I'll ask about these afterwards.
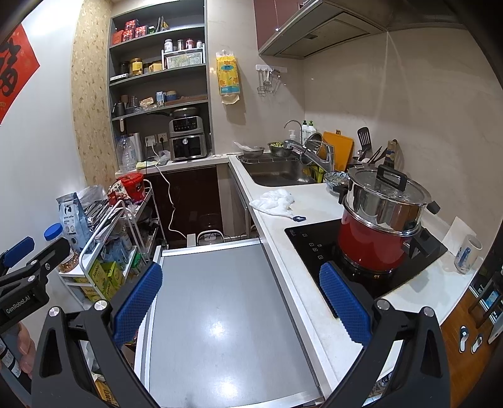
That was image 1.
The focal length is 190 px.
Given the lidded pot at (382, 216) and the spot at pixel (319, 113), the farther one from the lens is the spot at pixel (319, 113).
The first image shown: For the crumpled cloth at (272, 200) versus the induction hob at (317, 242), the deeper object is the crumpled cloth.
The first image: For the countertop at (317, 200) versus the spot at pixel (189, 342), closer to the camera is the spot at pixel (189, 342).
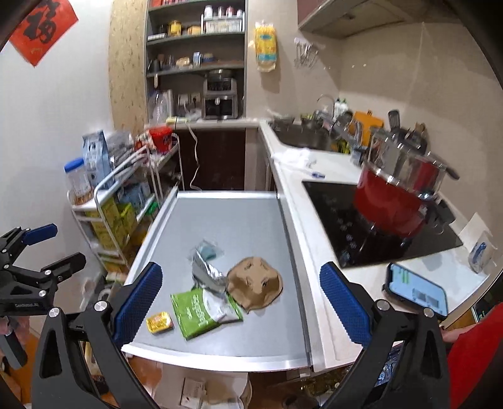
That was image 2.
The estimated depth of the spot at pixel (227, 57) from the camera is 46.3 inches.
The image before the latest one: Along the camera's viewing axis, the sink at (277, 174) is 53.7 inches out.
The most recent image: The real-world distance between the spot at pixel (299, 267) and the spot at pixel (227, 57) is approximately 62.7 inches.
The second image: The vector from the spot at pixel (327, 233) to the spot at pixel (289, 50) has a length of 53.7 inches.
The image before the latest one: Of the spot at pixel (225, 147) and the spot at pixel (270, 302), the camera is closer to the spot at pixel (270, 302).
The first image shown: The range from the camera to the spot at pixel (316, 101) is 44.3 inches.
